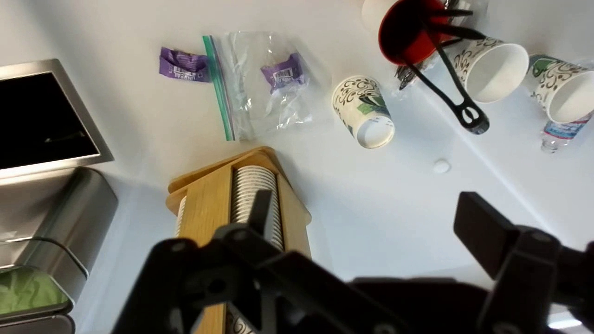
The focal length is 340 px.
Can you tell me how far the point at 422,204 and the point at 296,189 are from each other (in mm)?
307

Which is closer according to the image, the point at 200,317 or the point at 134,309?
the point at 134,309

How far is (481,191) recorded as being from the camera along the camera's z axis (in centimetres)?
79.6

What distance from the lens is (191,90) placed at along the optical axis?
1.823 feet

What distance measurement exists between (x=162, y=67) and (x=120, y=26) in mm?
74

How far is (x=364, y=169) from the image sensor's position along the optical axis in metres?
0.709

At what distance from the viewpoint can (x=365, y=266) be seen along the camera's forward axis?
3.056 feet

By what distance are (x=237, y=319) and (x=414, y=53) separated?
1.374 feet

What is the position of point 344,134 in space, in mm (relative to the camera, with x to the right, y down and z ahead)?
(84, -65, 647)

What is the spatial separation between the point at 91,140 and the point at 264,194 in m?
0.561

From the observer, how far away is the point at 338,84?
0.582m

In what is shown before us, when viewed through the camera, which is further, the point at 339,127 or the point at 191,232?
the point at 339,127

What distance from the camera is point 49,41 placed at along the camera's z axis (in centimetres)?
48.7

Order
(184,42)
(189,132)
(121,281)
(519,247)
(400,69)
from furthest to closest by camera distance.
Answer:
1. (121,281)
2. (189,132)
3. (400,69)
4. (184,42)
5. (519,247)

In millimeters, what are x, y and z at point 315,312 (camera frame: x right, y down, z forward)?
(4, 33, 78)

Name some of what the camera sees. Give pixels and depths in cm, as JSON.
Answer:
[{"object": "zip bag", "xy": [248, 60], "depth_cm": 53.2}]

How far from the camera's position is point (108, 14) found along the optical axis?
47.4cm

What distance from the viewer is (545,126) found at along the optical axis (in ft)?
2.275
